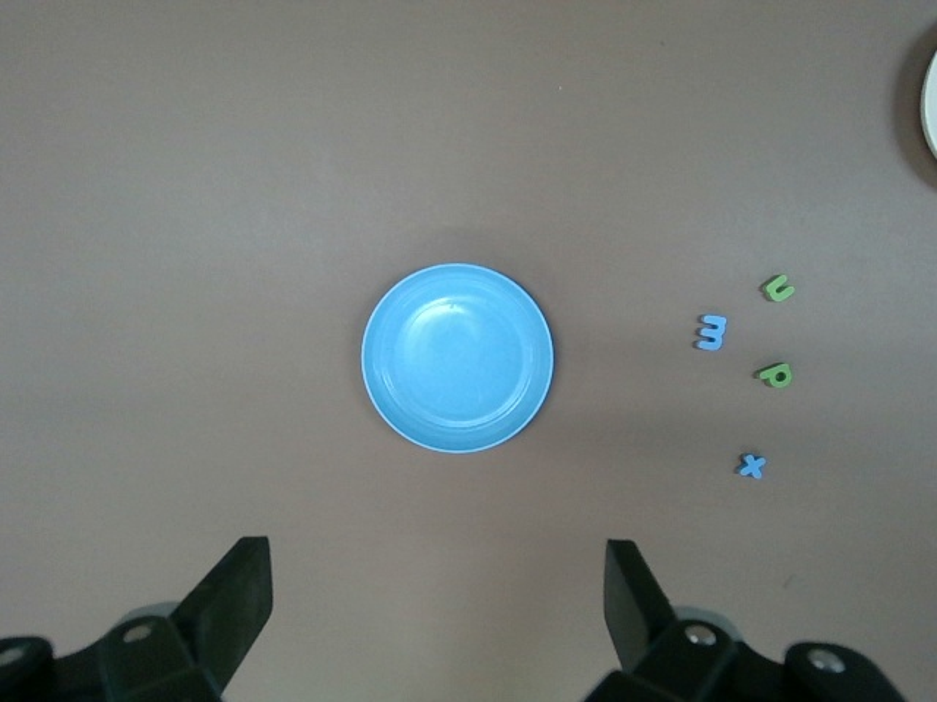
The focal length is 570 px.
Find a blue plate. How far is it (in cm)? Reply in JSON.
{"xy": [457, 359], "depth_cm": 61.2}
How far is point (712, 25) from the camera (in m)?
0.566
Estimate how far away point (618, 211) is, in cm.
59.2
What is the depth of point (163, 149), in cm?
59.1
